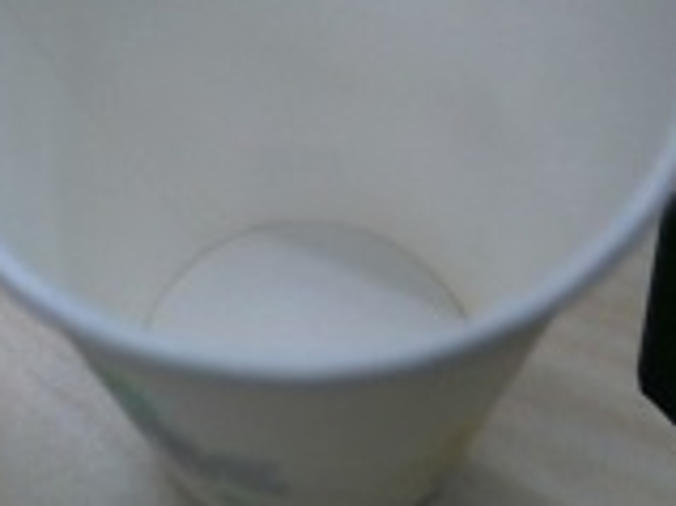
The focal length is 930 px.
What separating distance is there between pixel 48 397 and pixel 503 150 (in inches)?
3.20

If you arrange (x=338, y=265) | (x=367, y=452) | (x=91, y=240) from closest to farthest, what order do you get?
(x=367, y=452), (x=91, y=240), (x=338, y=265)

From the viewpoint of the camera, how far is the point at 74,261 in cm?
12.6

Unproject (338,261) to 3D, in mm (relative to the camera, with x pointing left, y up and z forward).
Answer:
(1, -1, 163)

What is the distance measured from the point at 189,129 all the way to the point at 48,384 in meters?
0.048

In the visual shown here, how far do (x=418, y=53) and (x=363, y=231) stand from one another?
0.040 meters

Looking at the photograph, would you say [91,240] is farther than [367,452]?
Yes

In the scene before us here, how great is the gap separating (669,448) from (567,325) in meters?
0.023

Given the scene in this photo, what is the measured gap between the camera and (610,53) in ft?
0.371

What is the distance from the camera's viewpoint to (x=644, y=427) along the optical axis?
5.86 inches

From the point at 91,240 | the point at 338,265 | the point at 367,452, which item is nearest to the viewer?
the point at 367,452

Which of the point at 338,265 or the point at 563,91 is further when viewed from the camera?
the point at 338,265

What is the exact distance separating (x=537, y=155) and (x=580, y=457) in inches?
1.87

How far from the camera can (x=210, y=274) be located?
161 millimetres

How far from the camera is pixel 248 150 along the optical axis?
5.96 inches

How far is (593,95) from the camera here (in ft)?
0.368

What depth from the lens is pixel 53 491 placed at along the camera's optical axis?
0.461 ft

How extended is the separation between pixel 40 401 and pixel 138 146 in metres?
0.046

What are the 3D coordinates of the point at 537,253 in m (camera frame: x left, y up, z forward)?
(-0.027, 0.000, 0.132)

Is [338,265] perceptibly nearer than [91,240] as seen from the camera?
No

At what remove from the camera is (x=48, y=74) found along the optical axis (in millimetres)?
114

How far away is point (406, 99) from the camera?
143 millimetres

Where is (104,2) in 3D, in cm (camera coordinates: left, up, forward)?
(3.1, 3.3, 11.9)
